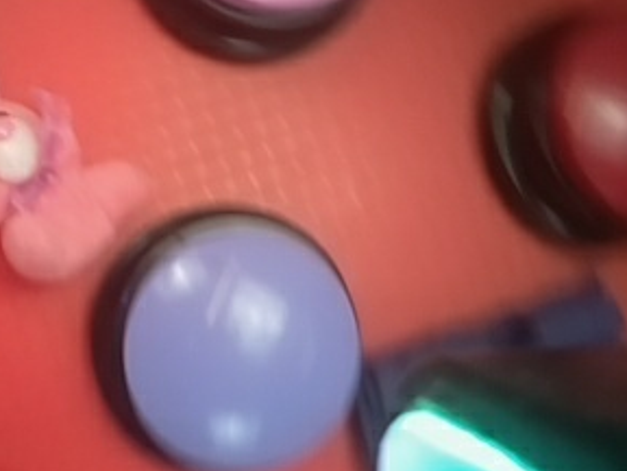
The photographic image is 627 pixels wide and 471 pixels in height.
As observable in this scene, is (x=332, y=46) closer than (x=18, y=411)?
No

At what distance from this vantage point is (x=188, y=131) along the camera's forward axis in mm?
244

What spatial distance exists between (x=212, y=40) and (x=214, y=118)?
0.087ft

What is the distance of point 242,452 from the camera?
0.21m

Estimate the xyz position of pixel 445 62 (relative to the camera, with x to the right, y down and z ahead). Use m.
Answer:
(0.048, -0.063, 0.279)

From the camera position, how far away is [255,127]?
9.93 inches

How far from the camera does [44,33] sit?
0.23 metres

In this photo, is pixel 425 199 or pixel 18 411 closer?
pixel 18 411

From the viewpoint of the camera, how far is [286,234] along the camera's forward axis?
0.738 feet

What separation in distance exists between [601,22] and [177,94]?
0.485 feet

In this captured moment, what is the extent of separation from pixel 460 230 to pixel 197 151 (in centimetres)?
9.9

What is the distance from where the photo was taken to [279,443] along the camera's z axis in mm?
218

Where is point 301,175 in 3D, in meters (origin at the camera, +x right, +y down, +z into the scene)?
(-0.003, -0.021, 0.256)

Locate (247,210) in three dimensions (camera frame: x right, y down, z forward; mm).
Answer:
(-20, -8, 230)

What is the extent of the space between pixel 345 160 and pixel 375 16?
55mm

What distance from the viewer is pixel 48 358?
22.3cm

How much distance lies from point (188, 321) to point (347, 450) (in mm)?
82

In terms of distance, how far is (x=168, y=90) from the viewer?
0.24m

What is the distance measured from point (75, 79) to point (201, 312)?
0.300 feet

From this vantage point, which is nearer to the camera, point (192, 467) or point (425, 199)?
point (192, 467)

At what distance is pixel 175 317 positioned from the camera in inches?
8.19
